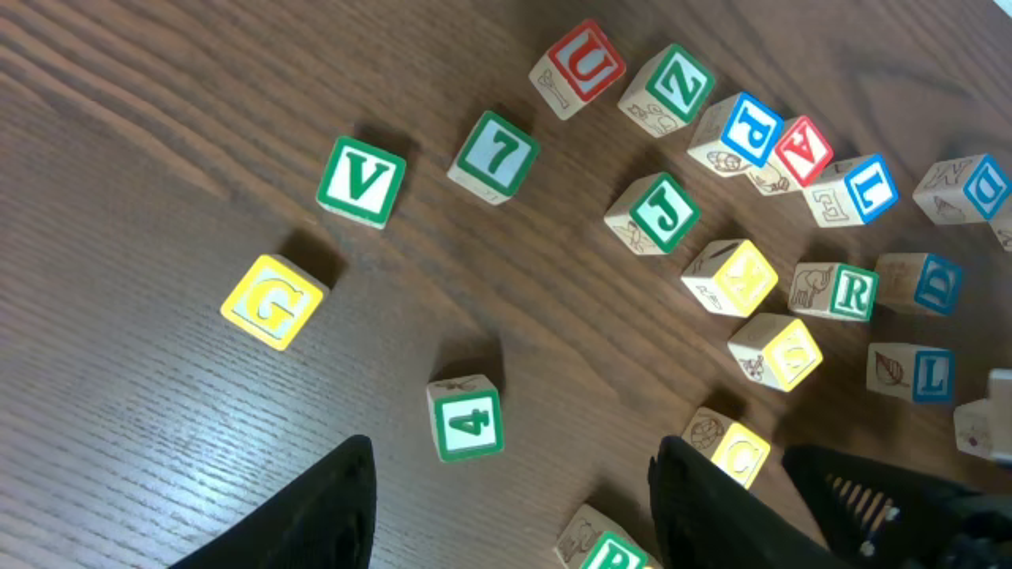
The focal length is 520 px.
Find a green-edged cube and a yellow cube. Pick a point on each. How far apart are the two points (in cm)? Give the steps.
Green-edged cube: pixel (364, 176), depth: about 21.6 cm
Yellow cube: pixel (269, 307), depth: about 20.9 cm
Offset across the image: about 6.6 cm
Depth offset = 21.6 - 20.9 = 0.7 cm
Straight-line distance = sqrt(offset across the image^2 + depth offset^2) = sqrt(6.6^2 + 0.7^2) = 6.6 cm
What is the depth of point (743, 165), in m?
0.269
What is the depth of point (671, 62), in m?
0.250
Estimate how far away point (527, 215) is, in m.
0.266
